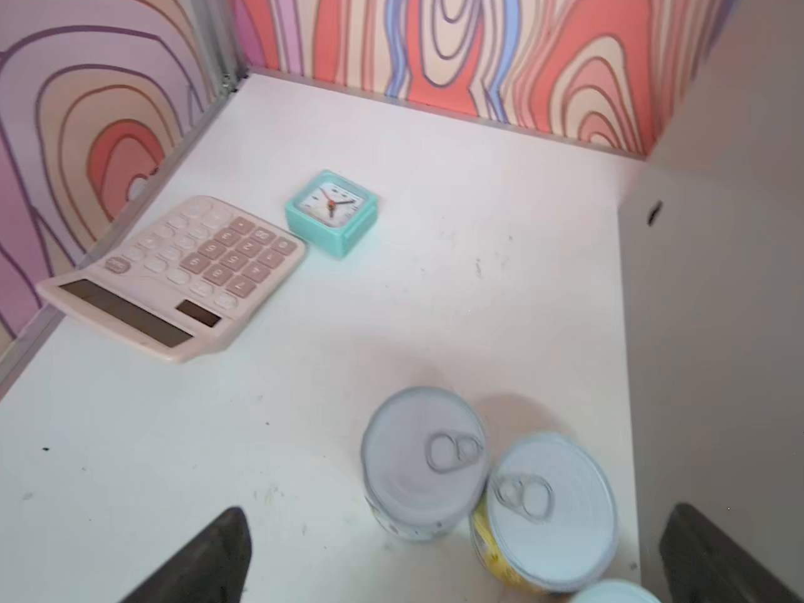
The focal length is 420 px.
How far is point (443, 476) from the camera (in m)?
0.24
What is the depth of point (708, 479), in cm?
23.4
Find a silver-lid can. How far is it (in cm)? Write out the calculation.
Location: (423, 452)
Edge pixels: (363, 470), (487, 455)
Size in pixels = √((487 - 363)² + (470 - 455)²) = 125 px
Real size ≈ 7.0 cm
Distance = focal length × real size / size in pixels = 420 × 7.0 / 125 = 23.5 cm
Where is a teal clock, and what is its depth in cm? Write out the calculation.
Location: (331, 210)
Edge pixels: (298, 193), (365, 231)
Size in pixels = √((365 - 298)² + (231 - 193)²) = 77 px
Real size ≈ 6.7 cm
Distance = focal length × real size / size in pixels = 420 × 6.7 / 77 = 36.5 cm
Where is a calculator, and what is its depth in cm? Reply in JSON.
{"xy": [172, 293], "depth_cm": 31.4}
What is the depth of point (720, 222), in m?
0.27
